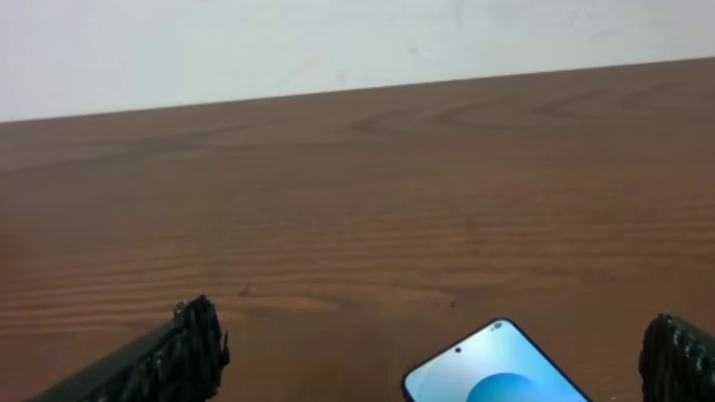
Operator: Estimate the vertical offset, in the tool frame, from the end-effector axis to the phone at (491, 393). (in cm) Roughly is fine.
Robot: down 14 centimeters
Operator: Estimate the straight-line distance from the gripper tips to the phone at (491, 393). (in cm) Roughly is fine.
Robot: 18 centimeters
